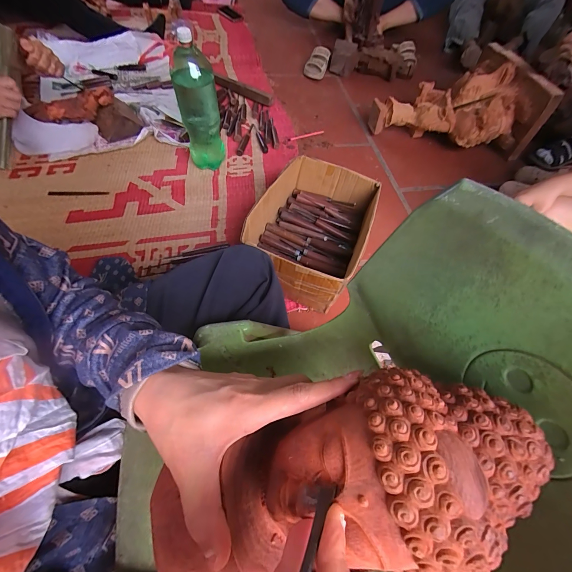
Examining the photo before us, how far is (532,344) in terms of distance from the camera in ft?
0.53

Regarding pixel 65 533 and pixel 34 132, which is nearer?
pixel 65 533

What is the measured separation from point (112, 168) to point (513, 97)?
1.27 meters

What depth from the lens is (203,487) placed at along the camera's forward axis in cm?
16.5

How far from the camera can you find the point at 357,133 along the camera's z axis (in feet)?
3.32

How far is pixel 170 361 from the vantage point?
213mm

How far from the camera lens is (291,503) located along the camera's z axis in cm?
15.7

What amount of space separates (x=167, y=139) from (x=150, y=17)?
0.83 metres

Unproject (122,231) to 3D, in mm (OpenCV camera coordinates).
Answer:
(-430, -143, 722)

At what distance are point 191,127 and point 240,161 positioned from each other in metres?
0.20

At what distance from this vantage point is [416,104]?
101.2cm

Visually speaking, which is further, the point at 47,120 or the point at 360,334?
the point at 47,120

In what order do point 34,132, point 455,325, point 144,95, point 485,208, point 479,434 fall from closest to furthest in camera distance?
point 479,434 < point 485,208 < point 455,325 < point 34,132 < point 144,95

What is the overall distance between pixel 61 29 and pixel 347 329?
1.59m

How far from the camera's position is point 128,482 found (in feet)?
0.87

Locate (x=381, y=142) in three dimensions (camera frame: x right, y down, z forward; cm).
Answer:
(35.8, -54.1, 103.6)

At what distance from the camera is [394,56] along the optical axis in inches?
48.92

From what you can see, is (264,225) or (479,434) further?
(264,225)

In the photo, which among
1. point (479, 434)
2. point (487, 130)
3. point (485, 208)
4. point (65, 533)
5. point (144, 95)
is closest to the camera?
point (479, 434)

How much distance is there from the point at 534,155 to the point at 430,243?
115.5 cm

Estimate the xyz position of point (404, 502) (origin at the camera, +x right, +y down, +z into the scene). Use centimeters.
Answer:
(5.4, 9.8, 12.5)

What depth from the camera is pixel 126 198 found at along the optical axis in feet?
2.54

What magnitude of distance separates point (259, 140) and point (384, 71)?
0.71m
